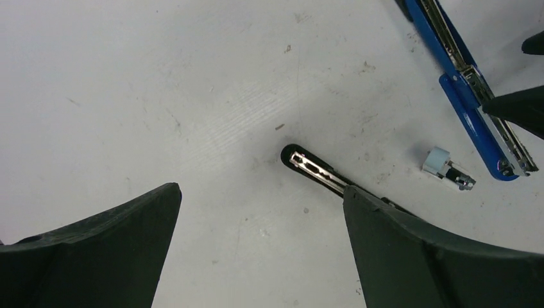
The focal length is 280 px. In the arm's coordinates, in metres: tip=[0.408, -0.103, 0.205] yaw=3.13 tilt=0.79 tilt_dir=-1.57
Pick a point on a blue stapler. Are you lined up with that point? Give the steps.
Blue stapler: pixel (505, 155)
Going straight down, the gripper lands at: (270, 155)
Offset right in the image ≈ 0.279 m
Offset up in the image ≈ 0.002 m
Image right, in the arm's axes = (cos(yaw), sin(yaw)) = (cos(3.13), sin(3.13)) = (-1.000, 0.012)
Image up, in the arm's axes = (-sin(yaw), cos(yaw)) = (-0.012, -1.000)
Move = offset right × image right + offset up × image up = 0.279 × (-1.000, 0.012) + 0.002 × (-0.012, -1.000) = (-0.279, 0.001) m
Target = tip + move = (0.408, -0.103) + (-0.279, 0.001) = (0.129, -0.102) m
Distance to move = √((-0.279)² + 0.001²) = 0.279 m
Lined up (within 0.02 m)? 0.279 ≥ 0.02, so no
